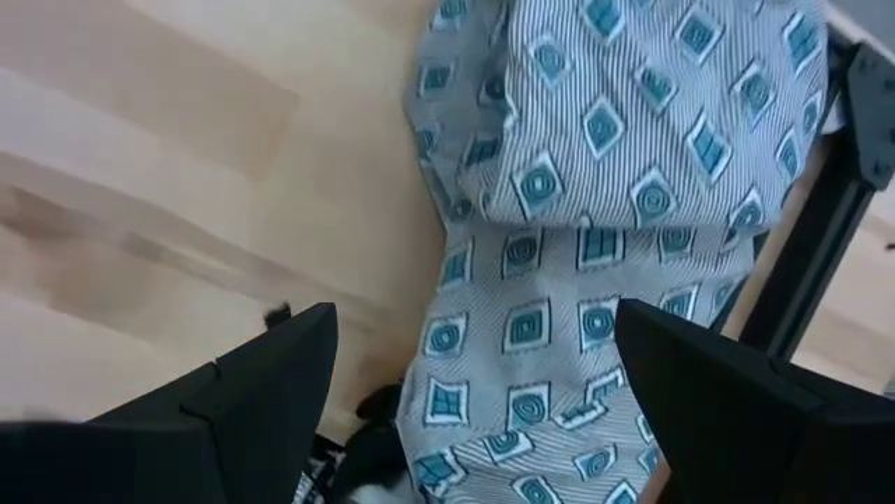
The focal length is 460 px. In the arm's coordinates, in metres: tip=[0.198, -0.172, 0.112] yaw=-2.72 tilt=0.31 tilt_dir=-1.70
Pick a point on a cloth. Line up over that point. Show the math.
Cloth: at (613, 116)
Where the gripper would land: (422, 263)
Error right in the picture ≈ 0.058 m
Error up in the picture ≈ 0.062 m
Picture right, in the arm's axes = (cos(yaw), sin(yaw)) = (cos(-2.72), sin(-2.72)) = (-0.912, -0.409)
Picture up, in the arm's axes = (-sin(yaw), cos(yaw)) = (0.409, -0.912)
Move = error right × picture right + error up × picture up = 0.058 × (-0.912, -0.409) + 0.062 × (0.409, -0.912) = (-0.028, -0.080) m
New position = tip + move = (0.198, -0.172) + (-0.028, -0.080) = (0.170, -0.252) m
Distance to move = √((-0.028)² + (-0.080)²) = 0.085 m
Lined up before moving (within 0.02 m)? 0.085 ≥ 0.02, so no
